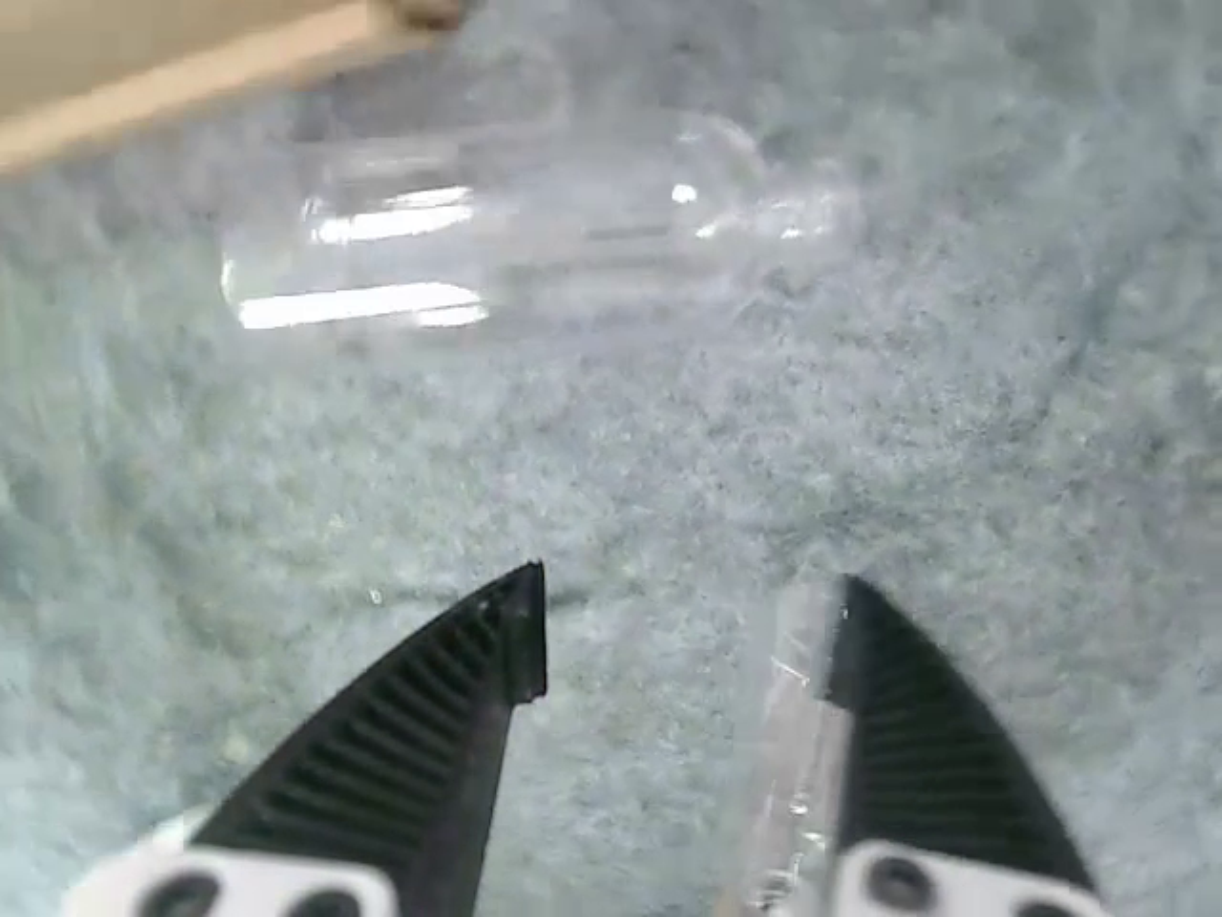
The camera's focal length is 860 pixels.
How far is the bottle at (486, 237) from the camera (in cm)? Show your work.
True span ≈ 13.8 cm
Endpoints: (226, 262), (849, 203)
Span in the image = sqrt((849 - 226)^2 + (262 - 203)^2) = 626 px
Depth = focal length * true span / span in the image = 860 * 13.8 / 626 = 19.0 cm
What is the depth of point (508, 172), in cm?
18.4
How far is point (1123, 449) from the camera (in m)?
0.21
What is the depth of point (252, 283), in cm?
19.3
